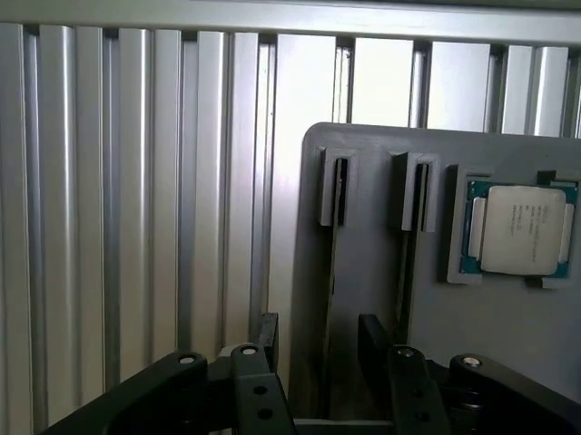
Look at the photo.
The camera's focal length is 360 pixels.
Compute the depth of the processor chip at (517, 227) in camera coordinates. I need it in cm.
It's 16.9 cm away.

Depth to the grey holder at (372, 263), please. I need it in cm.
The camera is 18.4 cm from the grey holder at (372, 263).

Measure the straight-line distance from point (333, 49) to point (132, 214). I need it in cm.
approx 13.4 cm

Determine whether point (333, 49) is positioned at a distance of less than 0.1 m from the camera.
No.

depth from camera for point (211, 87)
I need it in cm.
Maybe 18.2 cm.

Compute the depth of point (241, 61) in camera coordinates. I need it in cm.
Roughly 18.1 cm from the viewpoint.

